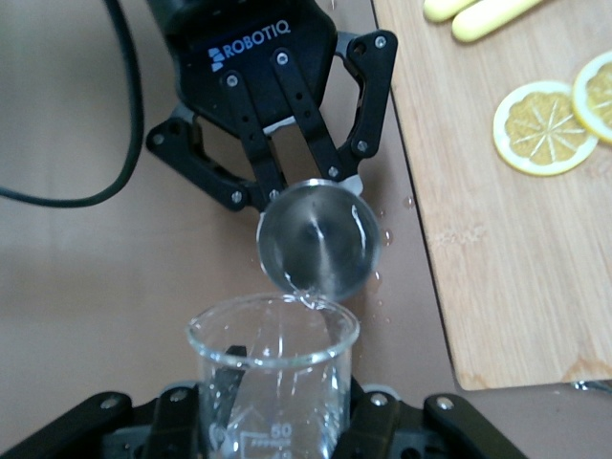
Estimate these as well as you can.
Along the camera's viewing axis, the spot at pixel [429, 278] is 24.9 centimeters out.
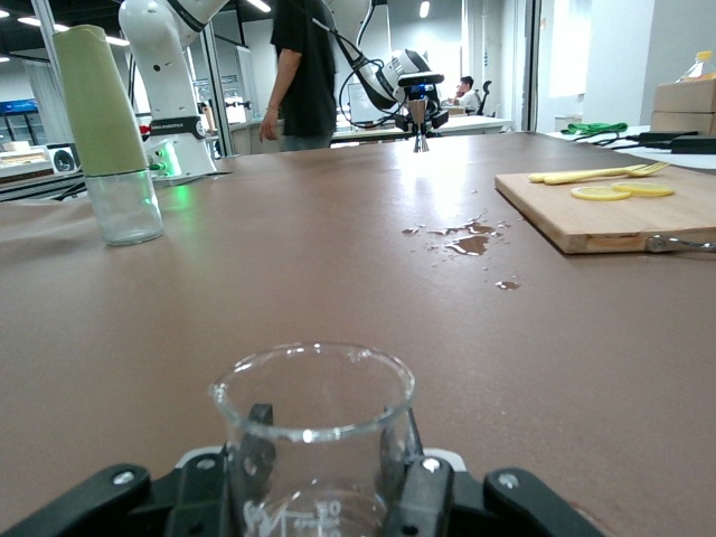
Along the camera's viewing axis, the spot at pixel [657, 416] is 16.8 centimeters out.
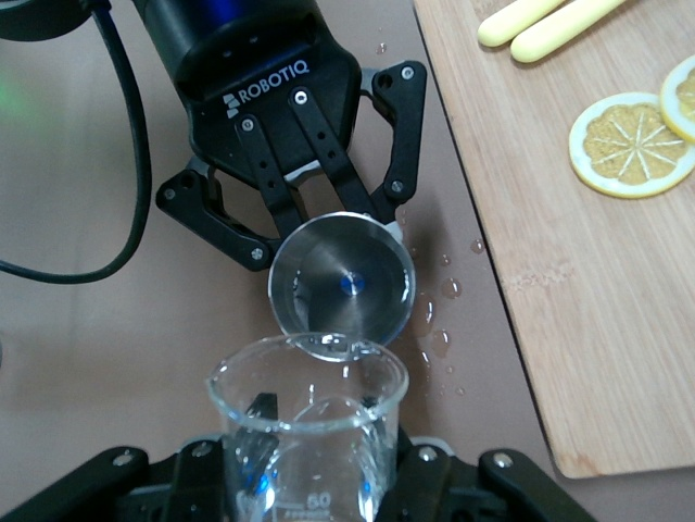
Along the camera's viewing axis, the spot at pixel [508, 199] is 23.0 centimeters out.
